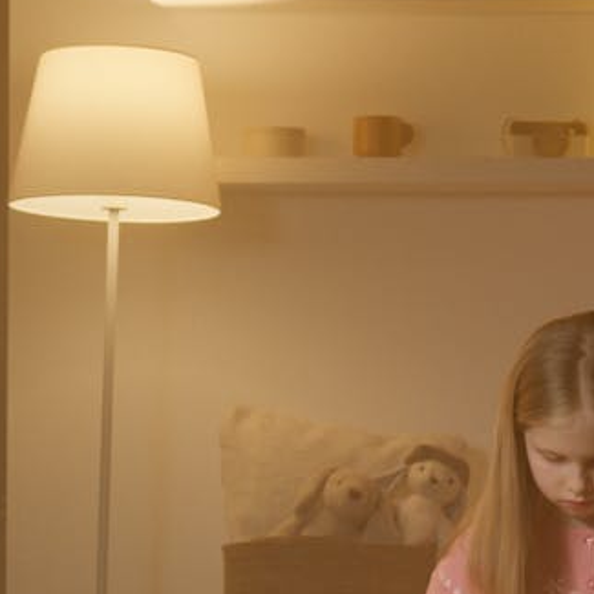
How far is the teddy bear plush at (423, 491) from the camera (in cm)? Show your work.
Endpoints: (435, 444), (435, 552)
Physical size ≈ 16.1 cm
Apparent size = 552 - 444 = 108 px
Focal length ≈ 2340 px
Distance = focal length * physical size / apparent size = 2340 * 16.1 / 108 = 348.8 cm
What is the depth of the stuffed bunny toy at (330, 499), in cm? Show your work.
Endpoints: (277, 538), (384, 481)
Physical size ≈ 18.0 cm
Apparent size = sqrt((384 - 277)^2 + (538 - 481)^2) = 121 px
Distance = focal length * physical size / apparent size = 2340 * 18.0 / 121 = 348.1 cm
